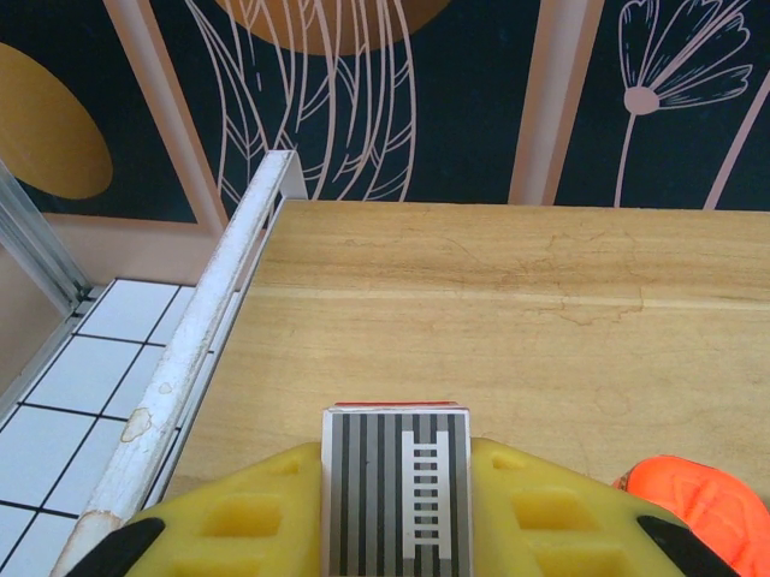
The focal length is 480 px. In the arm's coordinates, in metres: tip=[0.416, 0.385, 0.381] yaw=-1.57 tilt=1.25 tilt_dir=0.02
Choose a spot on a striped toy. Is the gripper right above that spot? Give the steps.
Striped toy: pixel (396, 462)
Spot straight below the gripper: (395, 468)
Error right in the picture: about 0.001 m
Error up in the picture: about -0.005 m
Picture right, in the arm's axes = (cos(yaw), sin(yaw)) = (cos(-1.57), sin(-1.57)) = (0.001, -1.000)
Picture up, in the arm's axes = (-sin(yaw), cos(yaw)) = (1.000, 0.001)
Move = error right * picture right + error up * picture up = 0.001 * (0.001, -1.000) + (-0.005) * (1.000, 0.001) = (-0.005, -0.001) m
Goal = tip + move = (0.416, 0.385) + (-0.005, -0.001) = (0.411, 0.384) m
Distance to move = sqrt((-0.005)^2 + (-0.001)^2) = 0.005 m
Lined up (within 0.02 m)? 0.005 < 0.02, so yes
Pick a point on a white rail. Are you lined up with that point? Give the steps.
White rail: pixel (199, 349)
Spot straight below the gripper: (395, 468)
Error right in the picture: about -0.053 m
Error up in the picture: about 0.038 m
Picture right, in the arm's axes = (cos(yaw), sin(yaw)) = (cos(-1.57), sin(-1.57)) = (0.001, -1.000)
Picture up, in the arm's axes = (-sin(yaw), cos(yaw)) = (1.000, 0.001)
Move = error right * picture right + error up * picture up = -0.053 * (0.001, -1.000) + 0.038 * (1.000, 0.001) = (0.038, 0.053) m
Goal = tip + move = (0.416, 0.385) + (0.038, 0.053) = (0.454, 0.438) m
Distance to move = sqrt(0.038^2 + 0.053^2) = 0.065 m
Lined up (within 0.02 m)? 0.065 >= 0.02, so no
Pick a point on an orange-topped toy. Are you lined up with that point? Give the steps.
Orange-topped toy: pixel (686, 493)
Spot straight below the gripper: (395, 468)
Error right in the picture: about 0.053 m
Error up in the picture: about -0.007 m
Picture right, in the arm's axes = (cos(yaw), sin(yaw)) = (cos(-1.57), sin(-1.57)) = (0.001, -1.000)
Picture up, in the arm's axes = (-sin(yaw), cos(yaw)) = (1.000, 0.001)
Move = error right * picture right + error up * picture up = 0.053 * (0.001, -1.000) + (-0.007) * (1.000, 0.001) = (-0.007, -0.053) m
Goal = tip + move = (0.416, 0.385) + (-0.007, -0.053) = (0.409, 0.332) m
Distance to move = sqrt((-0.007)^2 + (-0.053)^2) = 0.053 m
Lined up (within 0.02 m)? 0.053 >= 0.02, so no
